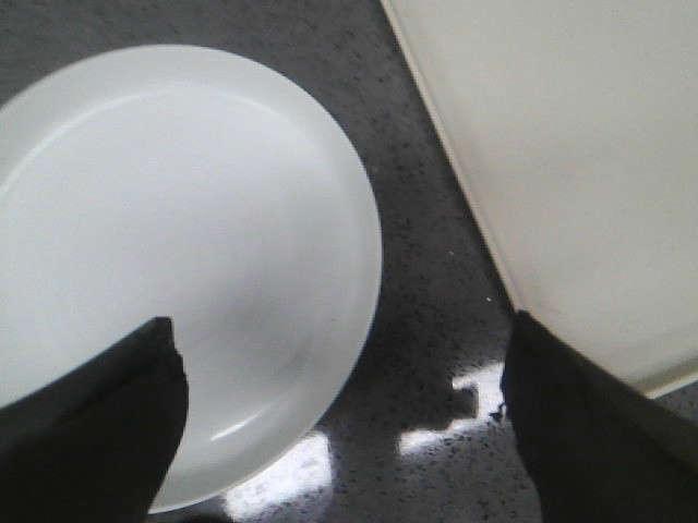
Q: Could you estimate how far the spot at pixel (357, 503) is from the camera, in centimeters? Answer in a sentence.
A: The distance from the camera to the spot at pixel (357, 503) is 20.9 centimeters.
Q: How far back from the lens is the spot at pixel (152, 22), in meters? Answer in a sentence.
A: Relative to the camera, the spot at pixel (152, 22) sits at a depth of 0.257 meters.
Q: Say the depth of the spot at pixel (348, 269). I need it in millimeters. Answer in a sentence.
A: The estimated depth of the spot at pixel (348, 269) from the camera is 223 millimeters.
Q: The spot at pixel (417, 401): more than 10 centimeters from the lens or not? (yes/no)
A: yes
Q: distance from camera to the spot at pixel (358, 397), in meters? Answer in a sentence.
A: The z-distance from the camera to the spot at pixel (358, 397) is 0.217 meters.
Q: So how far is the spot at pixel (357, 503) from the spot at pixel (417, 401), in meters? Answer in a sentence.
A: Going straight from the spot at pixel (357, 503) to the spot at pixel (417, 401) covers 0.045 meters.
